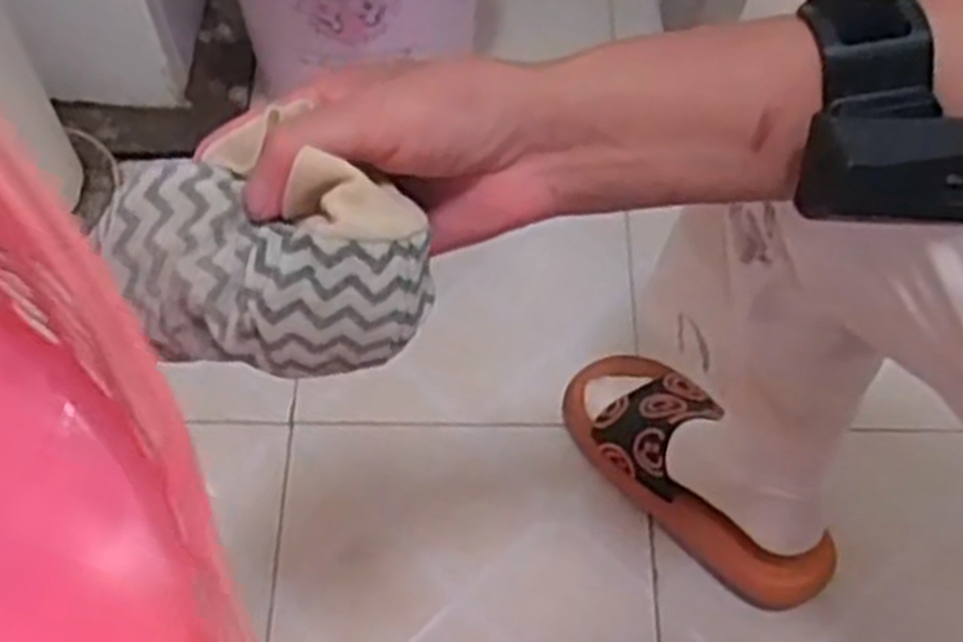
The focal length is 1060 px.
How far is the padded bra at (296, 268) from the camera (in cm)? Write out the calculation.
Opposite edges: (77, 216), (427, 216)
Real size ≈ 11.1 cm
Size in pixels = 427 - 77 = 350 px
Depth = focal length * real size / size in pixels = 1060 * 11.1 / 350 = 33.6 cm
